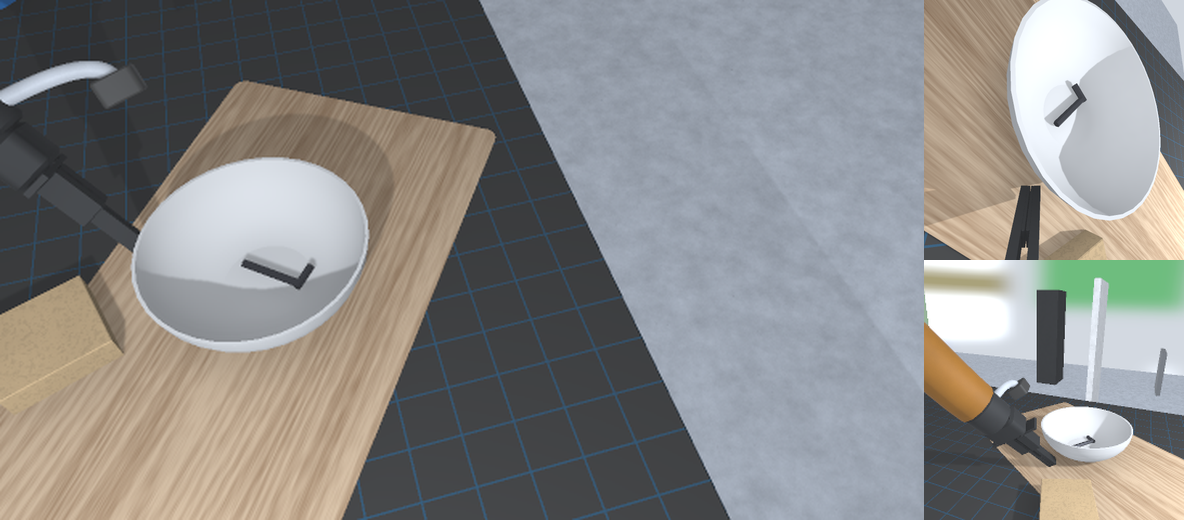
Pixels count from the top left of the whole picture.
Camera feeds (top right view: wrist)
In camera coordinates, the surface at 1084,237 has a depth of 16.5 centimetres.
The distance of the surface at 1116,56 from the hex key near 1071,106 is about 9.2 centimetres.
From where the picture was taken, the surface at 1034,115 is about 15.5 centimetres away.
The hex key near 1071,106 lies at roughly 18.2 centimetres from the camera.
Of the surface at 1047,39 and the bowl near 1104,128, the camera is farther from the bowl near 1104,128.
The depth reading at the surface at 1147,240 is 25.4 centimetres.
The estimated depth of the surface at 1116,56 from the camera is 20.0 centimetres.
